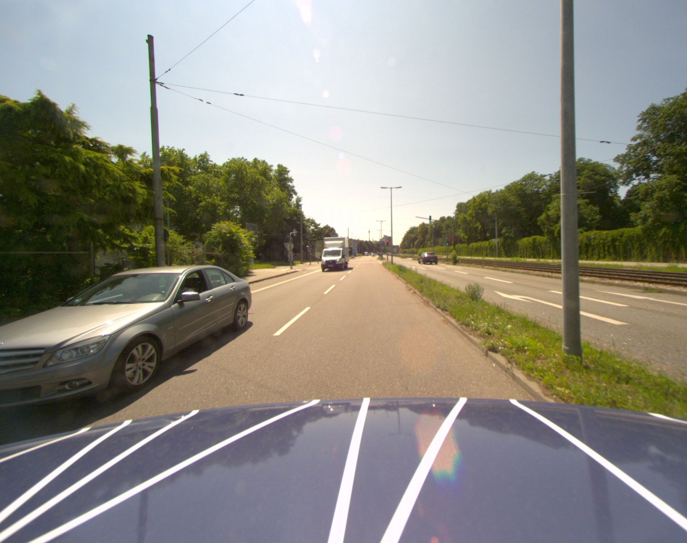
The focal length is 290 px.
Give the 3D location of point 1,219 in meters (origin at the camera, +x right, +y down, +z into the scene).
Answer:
(-9.42, -1.49, 8.70)

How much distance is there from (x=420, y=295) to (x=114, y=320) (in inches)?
316

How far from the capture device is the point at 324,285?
1578 centimetres

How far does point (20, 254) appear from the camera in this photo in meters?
8.93

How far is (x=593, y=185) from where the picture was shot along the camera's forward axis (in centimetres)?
3473

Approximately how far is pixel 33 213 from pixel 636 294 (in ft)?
62.1

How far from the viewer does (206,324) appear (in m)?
5.13

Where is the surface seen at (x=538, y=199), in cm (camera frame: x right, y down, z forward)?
(3232, -1189, 4402)

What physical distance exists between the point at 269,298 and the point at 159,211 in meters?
6.02

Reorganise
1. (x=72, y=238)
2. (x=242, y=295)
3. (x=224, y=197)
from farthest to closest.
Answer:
(x=224, y=197), (x=72, y=238), (x=242, y=295)

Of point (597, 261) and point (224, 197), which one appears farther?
point (224, 197)

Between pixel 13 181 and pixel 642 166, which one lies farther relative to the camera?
pixel 642 166

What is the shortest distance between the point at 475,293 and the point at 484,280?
25.6ft

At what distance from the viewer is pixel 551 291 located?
33.6 ft

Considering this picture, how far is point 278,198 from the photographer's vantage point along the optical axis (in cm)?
5153

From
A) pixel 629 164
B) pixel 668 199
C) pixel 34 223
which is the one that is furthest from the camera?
pixel 629 164

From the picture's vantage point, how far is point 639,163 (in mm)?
21959

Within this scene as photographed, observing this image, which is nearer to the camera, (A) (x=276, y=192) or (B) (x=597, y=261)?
(B) (x=597, y=261)

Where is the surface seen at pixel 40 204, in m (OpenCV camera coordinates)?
(-8.36, -1.89, 8.61)

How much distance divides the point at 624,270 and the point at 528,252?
2330cm

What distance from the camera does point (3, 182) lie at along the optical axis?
7.80 metres

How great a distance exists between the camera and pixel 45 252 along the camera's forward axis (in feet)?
30.4

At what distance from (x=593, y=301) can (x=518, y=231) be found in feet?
134
